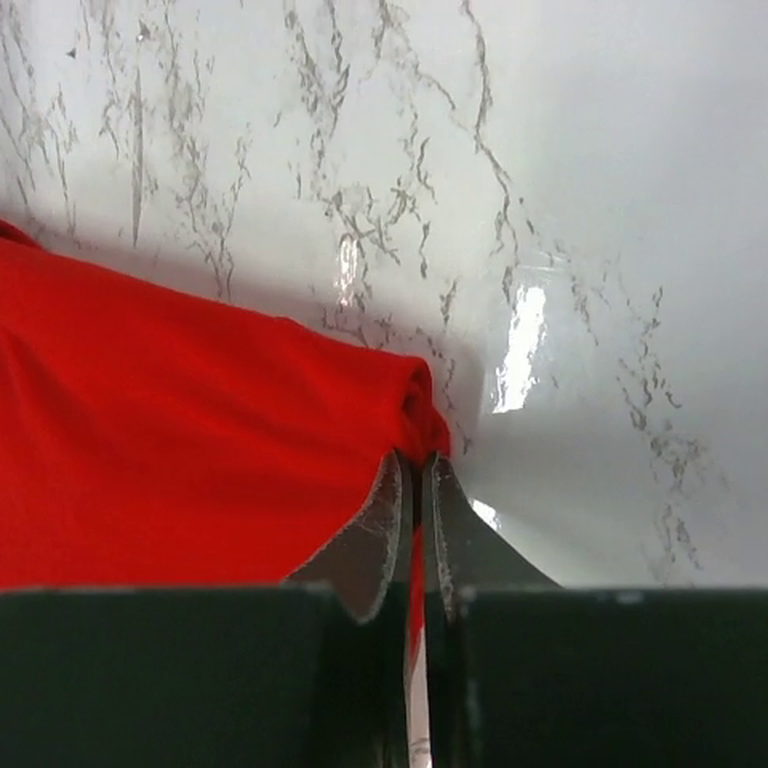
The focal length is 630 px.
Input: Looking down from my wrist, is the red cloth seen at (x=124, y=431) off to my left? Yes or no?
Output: yes
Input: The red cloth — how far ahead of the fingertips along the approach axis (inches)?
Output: 1.4
